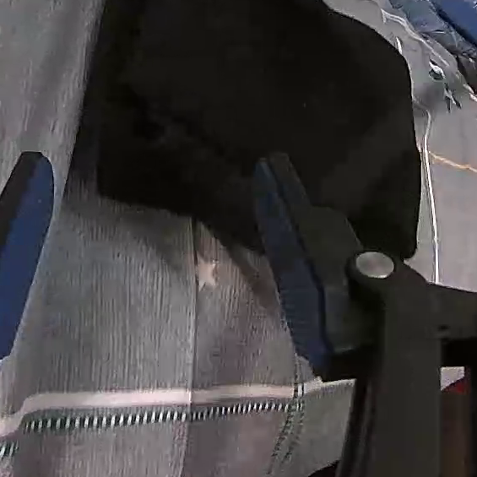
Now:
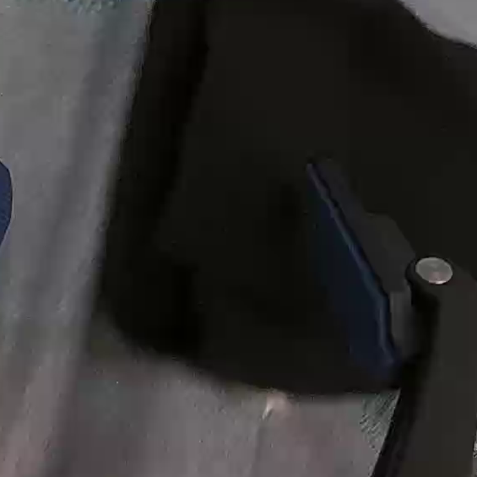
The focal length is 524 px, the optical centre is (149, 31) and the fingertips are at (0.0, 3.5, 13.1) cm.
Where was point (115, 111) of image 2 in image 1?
[82, 28]
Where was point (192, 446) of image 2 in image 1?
[144, 304]
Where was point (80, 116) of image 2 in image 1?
[59, 24]
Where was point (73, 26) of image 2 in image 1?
out of view
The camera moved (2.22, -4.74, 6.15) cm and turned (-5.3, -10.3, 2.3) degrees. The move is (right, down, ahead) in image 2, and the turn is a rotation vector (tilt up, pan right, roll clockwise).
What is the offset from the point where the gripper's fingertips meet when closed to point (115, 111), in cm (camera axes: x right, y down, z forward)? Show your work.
Match in image 1: (82, 28)
Lens distortion: small
With the camera's turn undone = (82, 28) rotated by (5.3, 10.3, -2.3) degrees = (175, -20)
Disparity in y = -20 - 111 = -131 px
Pixels from centre = -20 - 31 = -51 px
Depth = (focal length * move down - pixels from centre * move ahead) / disparity = (524 * (-4.74) - (-51) * 6.15) / (-131) = (-2483.76 - (-313.65)) / (-131) = -2170.11 / (-131) = 16.6 cm
Right of the camera = (x - centre x) * depth / focal length = (115 - 149) * 16.6 / 524 = -1.1 cm
Down from the camera = (y - centre y) * depth / focal length = (111 - 31) * 16.6 / 524 = 2.5 cm
From the fingertips = (right, down, depth) - fingertips = (-1.1, 2.5, 16.6) - (0.0, 3.5, 13.1) = (-1.1, -1.0, 3.5) cm
Would closing now pinch that exact spot? no
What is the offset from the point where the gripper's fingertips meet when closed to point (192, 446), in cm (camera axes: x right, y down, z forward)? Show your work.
Match in image 1: (144, 304)
Lens distortion: too large to triangulate
Depth: about 13.3 cm
Right of the camera: about 1.4 cm
Down from the camera: about 13.8 cm
From the fingertips = (right, down, depth) - fingertips = (1.4, 13.8, 13.3) - (0.0, 3.5, 13.1) = (1.4, 10.3, 0.2) cm
Would closing now pinch that exact spot? no
